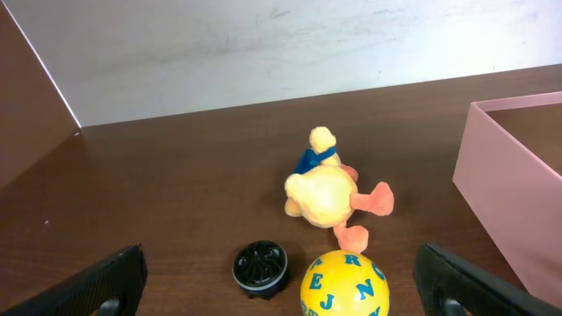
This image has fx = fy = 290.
What's the grasp width for the small black round cap? Tell me briefly.
Answer: About 51 mm.
Which one's nearer, the small black round cap or the yellow lettered ball? Tell me briefly.
Answer: The nearer one is the yellow lettered ball.
Distance of the yellow plush duck from the lens? Tell me briefly.
Answer: Its depth is about 285 mm.
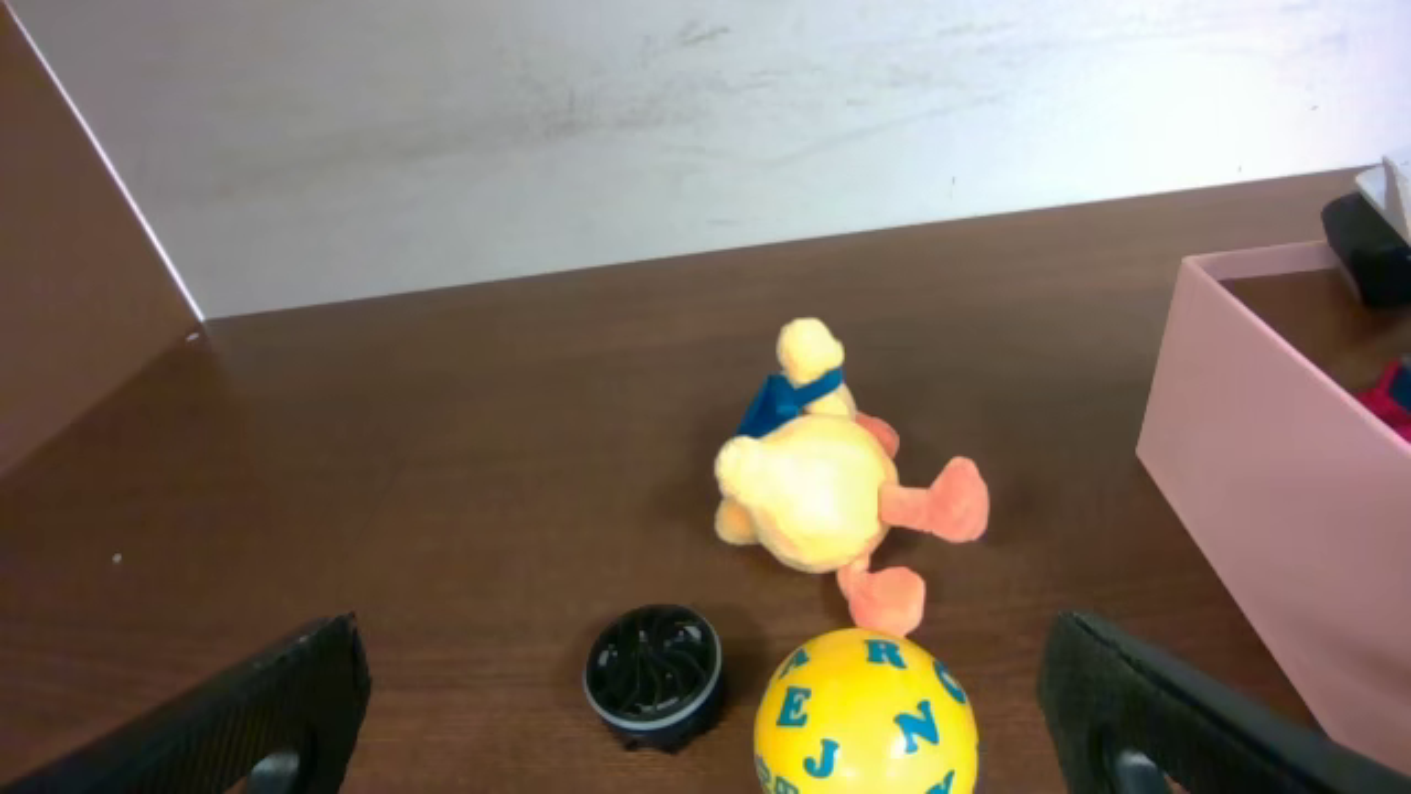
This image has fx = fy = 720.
Which one's nearer, the yellow plush duck or the yellow lettered ball? Tell me briefly.
Answer: The nearer one is the yellow lettered ball.
Distance of the small black round cap from the lens? Tell me briefly.
Answer: Its depth is about 261 mm.
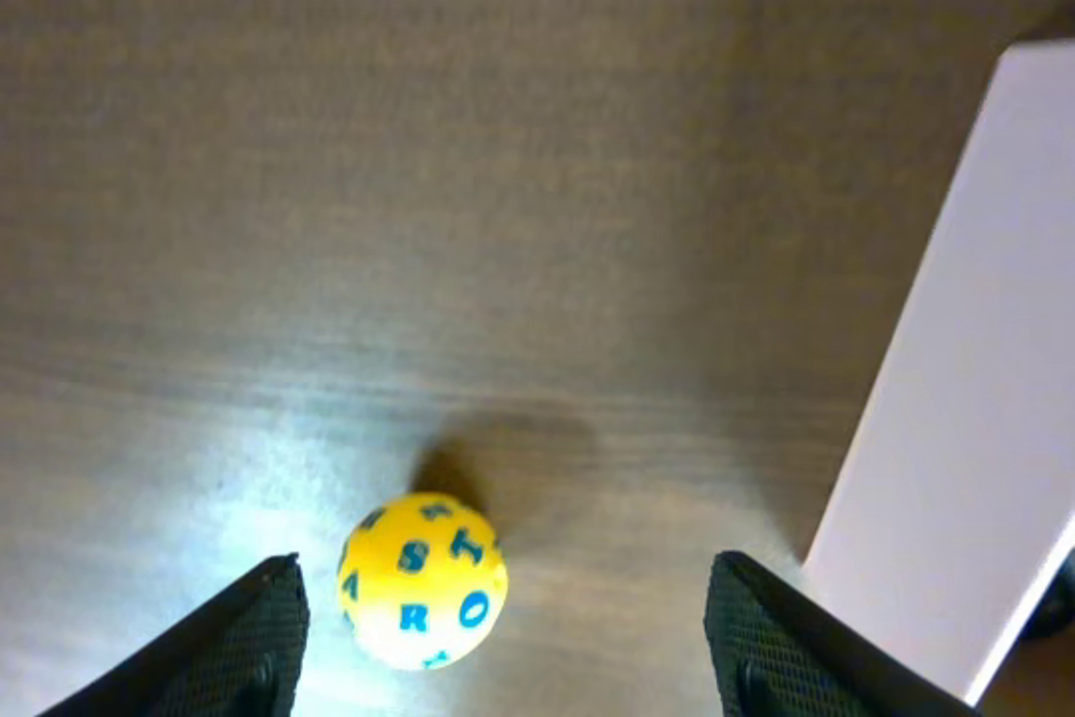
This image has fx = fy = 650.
Distance of the yellow lettered ball from the lens? Tell me briefly.
Answer: Its depth is about 226 mm.
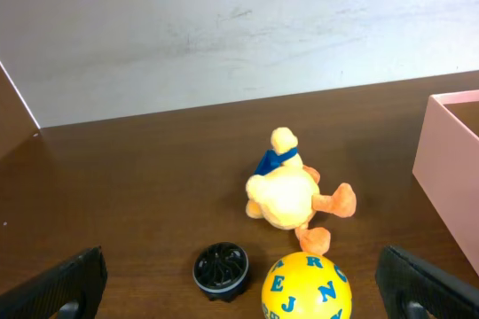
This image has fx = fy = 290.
Distance of the yellow plush duck from the lens? Tell me briefly.
Answer: Its depth is about 285 mm.
